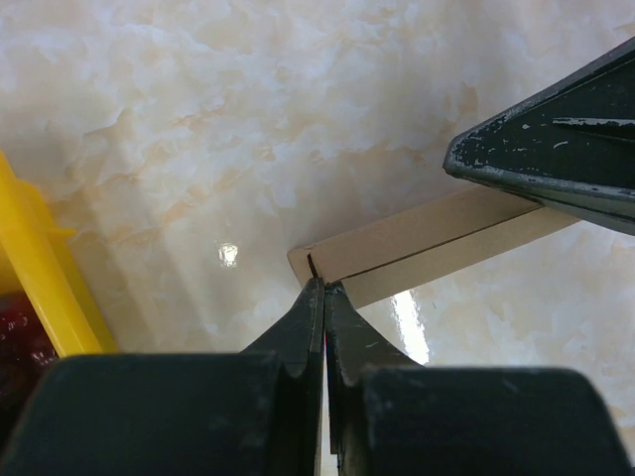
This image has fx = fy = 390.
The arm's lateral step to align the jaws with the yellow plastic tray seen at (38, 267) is 11.4 cm to the left.
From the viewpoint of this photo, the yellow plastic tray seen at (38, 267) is 15.2 cm away.
